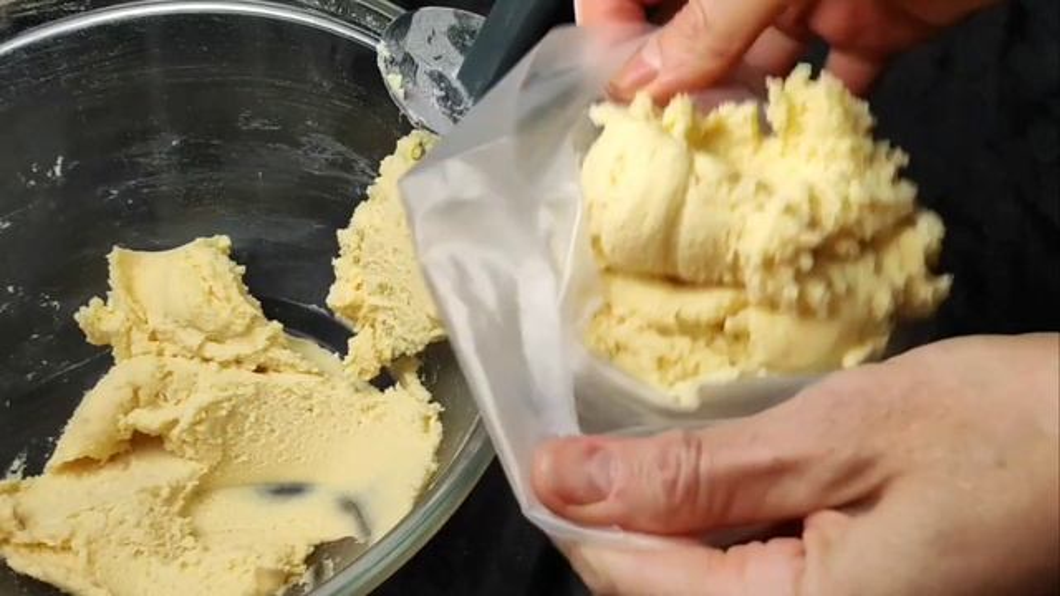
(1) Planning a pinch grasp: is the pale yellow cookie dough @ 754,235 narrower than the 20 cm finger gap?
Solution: yes
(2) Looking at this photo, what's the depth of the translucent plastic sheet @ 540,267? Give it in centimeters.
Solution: The translucent plastic sheet @ 540,267 sits about 58.0 cm away.
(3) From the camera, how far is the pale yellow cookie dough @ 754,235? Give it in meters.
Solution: It's 0.552 m away.
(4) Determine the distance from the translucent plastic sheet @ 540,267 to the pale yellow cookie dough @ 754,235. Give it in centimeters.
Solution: The distance is about 6.6 cm.
